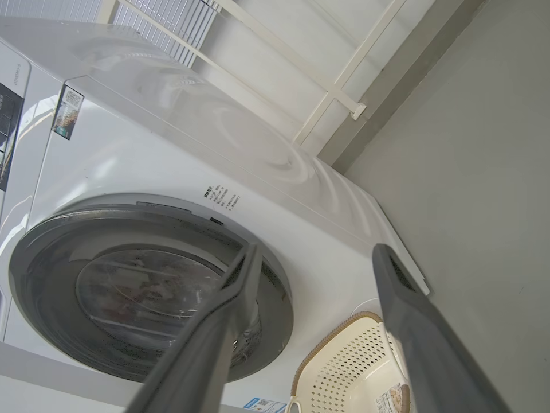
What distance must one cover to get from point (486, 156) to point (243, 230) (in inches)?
20.89

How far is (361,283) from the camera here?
0.492m

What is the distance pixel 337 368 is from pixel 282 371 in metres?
0.134

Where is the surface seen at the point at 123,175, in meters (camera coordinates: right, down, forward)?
(-0.199, -0.041, 0.391)

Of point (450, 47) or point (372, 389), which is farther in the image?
point (450, 47)

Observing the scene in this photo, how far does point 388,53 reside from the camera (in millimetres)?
1061

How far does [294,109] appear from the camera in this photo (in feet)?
3.682

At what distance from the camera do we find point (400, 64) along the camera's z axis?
38.20 inches

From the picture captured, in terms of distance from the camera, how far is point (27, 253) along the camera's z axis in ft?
1.364

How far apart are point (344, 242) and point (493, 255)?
0.267 m

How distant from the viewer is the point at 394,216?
0.724m

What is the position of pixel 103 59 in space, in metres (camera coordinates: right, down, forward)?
(-0.253, -0.217, 0.432)

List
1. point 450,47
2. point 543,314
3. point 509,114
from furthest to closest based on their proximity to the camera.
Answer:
point 450,47, point 509,114, point 543,314

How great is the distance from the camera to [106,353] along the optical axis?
0.565 metres

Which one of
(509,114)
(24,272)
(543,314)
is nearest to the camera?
(543,314)

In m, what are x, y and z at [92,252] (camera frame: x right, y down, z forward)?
(-0.271, 0.068, 0.444)

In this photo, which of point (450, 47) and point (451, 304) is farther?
point (450, 47)

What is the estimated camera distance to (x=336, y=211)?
0.513m

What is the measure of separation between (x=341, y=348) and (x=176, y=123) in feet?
1.651

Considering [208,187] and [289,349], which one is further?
[289,349]

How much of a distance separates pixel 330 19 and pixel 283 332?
1.063 m

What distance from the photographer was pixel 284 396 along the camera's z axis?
0.683 meters

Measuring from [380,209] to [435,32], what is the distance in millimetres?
655
